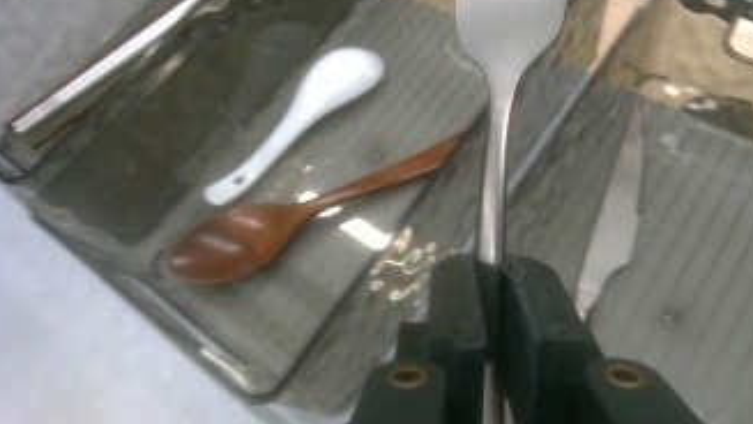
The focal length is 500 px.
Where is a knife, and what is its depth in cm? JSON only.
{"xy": [618, 217], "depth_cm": 25.4}
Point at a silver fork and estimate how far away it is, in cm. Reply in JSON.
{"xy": [521, 33], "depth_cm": 9.4}
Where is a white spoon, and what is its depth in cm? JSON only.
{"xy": [344, 74], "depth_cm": 29.9}
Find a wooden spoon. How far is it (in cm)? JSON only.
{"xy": [226, 250], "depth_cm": 25.9}
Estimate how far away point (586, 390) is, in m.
0.067
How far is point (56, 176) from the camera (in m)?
0.224
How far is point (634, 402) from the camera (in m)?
0.062
